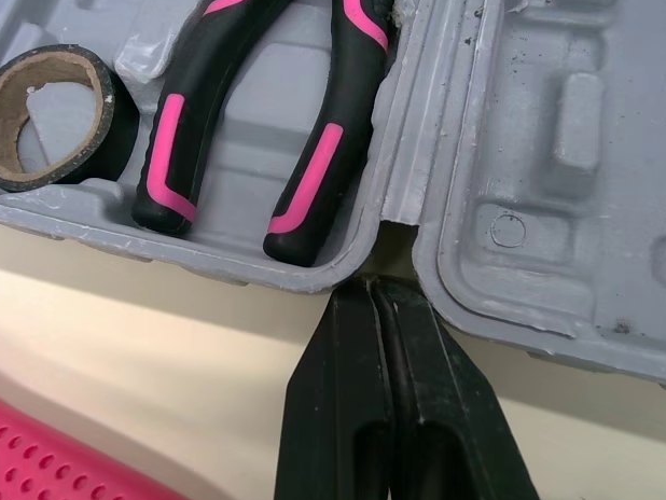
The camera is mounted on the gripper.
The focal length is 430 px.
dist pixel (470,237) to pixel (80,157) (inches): 4
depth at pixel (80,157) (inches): 4
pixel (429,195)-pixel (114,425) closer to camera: pixel (429,195)
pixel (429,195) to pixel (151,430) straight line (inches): 3
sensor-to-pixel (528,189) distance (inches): 4
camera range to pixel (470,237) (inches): 4
